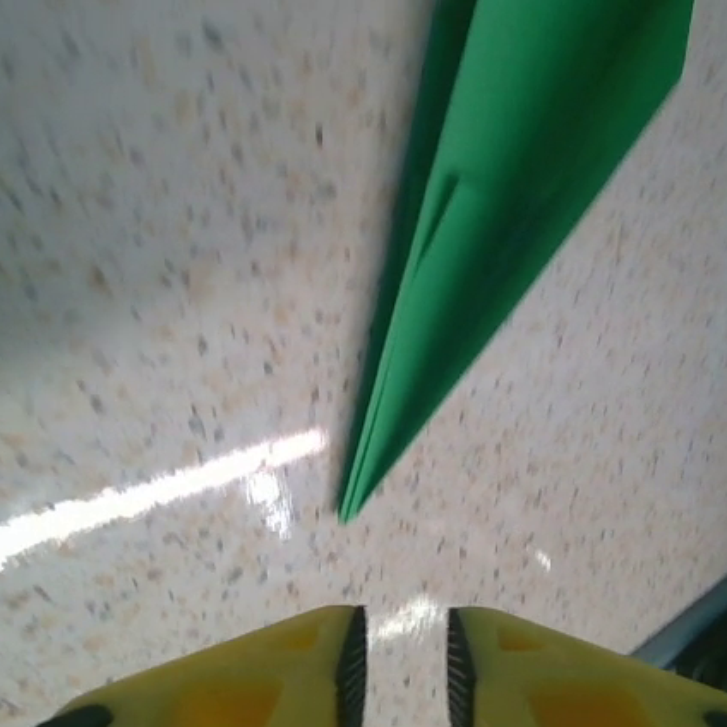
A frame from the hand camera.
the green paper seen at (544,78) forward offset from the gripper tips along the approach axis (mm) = 134
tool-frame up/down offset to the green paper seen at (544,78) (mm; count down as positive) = -67
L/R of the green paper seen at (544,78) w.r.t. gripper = right
